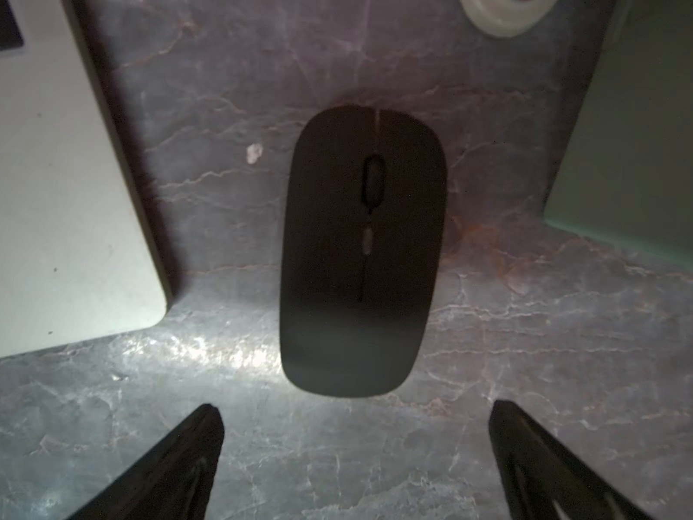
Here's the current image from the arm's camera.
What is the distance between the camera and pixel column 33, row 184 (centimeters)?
10.3 centimeters.
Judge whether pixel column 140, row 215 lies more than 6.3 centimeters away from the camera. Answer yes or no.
Yes.
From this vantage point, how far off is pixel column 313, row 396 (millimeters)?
142 millimeters.
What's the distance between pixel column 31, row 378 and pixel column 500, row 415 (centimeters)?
19.0 centimeters.
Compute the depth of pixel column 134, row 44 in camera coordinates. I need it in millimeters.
100 millimeters.
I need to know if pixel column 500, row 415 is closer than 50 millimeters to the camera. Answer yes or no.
No.
